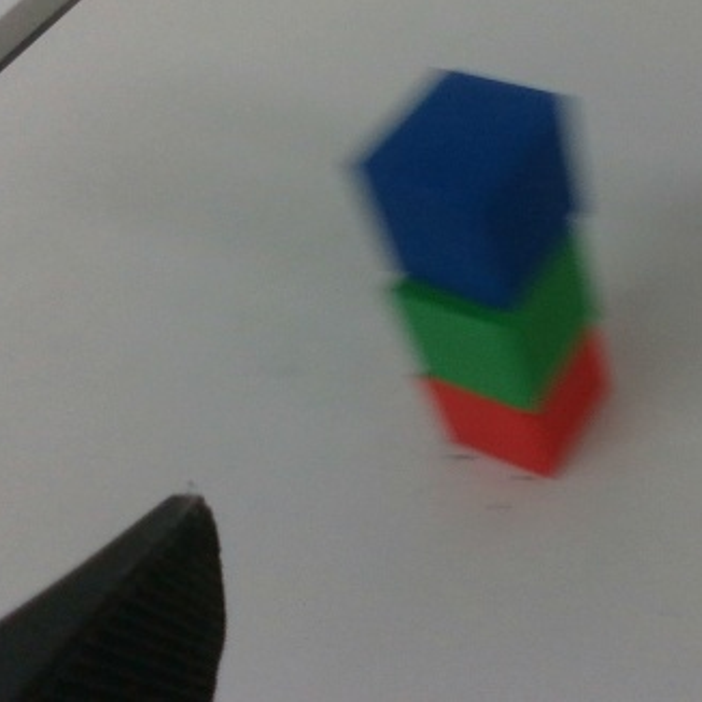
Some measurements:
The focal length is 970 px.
Input: narrower than 30 mm, the blue cube at <466, 171>?
Options: Yes | No
Output: No
Input: depth from camera for the green cube at <494, 349>
Options: 327 mm | 674 mm
Output: 327 mm
Input: Work out how far the blue cube at <466, 171> is from the green cube at <494, 349>.
Options: 42 mm | 108 mm | 68 mm
Output: 68 mm
